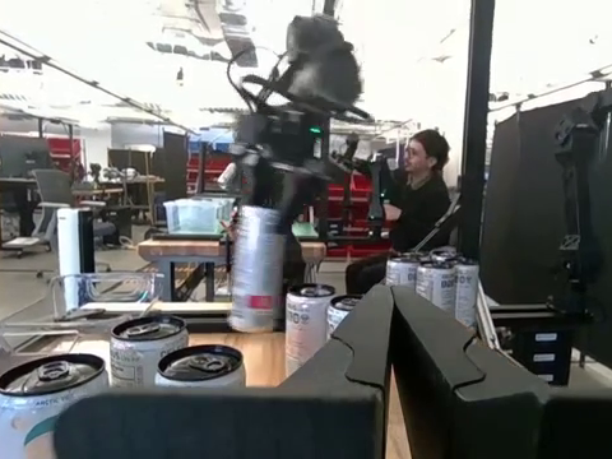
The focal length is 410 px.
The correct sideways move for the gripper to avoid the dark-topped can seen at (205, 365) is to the right.
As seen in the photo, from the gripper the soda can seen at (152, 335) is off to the left.
